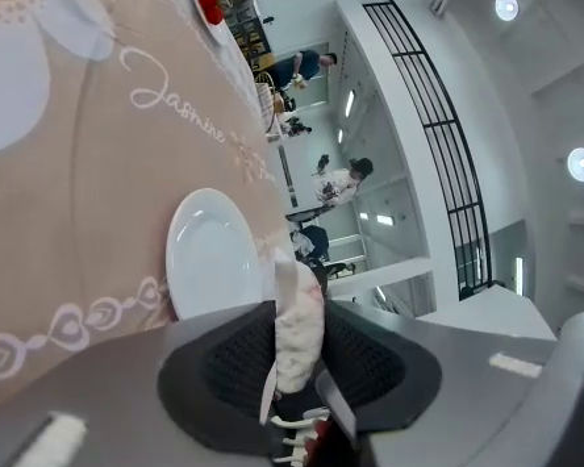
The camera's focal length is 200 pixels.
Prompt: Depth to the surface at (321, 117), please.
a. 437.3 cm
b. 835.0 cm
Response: a. 437.3 cm

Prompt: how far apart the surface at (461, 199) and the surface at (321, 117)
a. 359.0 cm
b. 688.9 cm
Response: a. 359.0 cm

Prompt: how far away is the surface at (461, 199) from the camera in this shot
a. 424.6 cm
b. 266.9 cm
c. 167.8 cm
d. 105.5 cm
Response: b. 266.9 cm

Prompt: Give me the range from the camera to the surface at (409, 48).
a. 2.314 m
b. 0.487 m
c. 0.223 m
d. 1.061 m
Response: a. 2.314 m

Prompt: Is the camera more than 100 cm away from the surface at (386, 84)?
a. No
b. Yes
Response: b. Yes

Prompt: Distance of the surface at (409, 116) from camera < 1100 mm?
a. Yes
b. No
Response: b. No

